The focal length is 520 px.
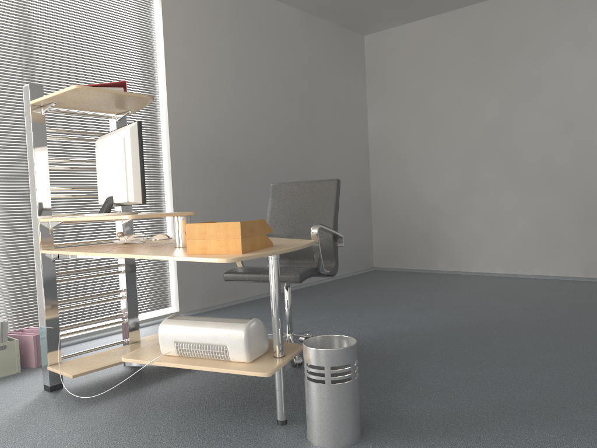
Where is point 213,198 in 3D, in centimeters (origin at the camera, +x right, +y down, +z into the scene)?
(-76, -23, 462)

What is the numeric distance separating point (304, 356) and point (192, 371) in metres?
1.14

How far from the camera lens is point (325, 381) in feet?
6.21

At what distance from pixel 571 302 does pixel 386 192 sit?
2.78m

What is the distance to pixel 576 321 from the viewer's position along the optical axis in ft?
11.7

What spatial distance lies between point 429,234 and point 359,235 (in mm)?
848

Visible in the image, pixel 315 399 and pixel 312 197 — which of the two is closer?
pixel 315 399

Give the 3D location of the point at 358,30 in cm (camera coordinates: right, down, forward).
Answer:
(73, -238, 635)

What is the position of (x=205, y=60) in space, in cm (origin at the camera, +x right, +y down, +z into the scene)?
(-82, -144, 457)

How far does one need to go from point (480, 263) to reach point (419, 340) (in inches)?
113

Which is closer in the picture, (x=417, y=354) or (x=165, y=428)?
(x=165, y=428)

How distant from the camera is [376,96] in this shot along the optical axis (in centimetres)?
652

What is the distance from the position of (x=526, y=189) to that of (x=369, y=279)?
6.36 feet

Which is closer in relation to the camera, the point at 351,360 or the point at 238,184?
the point at 351,360

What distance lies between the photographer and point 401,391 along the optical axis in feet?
7.97

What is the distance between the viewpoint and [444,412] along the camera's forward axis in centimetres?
217

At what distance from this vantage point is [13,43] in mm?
3401

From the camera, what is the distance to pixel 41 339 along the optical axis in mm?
2669

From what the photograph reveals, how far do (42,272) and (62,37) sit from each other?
6.27ft

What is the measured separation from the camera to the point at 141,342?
9.89 feet

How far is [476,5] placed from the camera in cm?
566

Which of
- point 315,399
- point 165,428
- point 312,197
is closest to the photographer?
point 315,399

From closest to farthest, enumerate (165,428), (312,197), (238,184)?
(165,428)
(312,197)
(238,184)
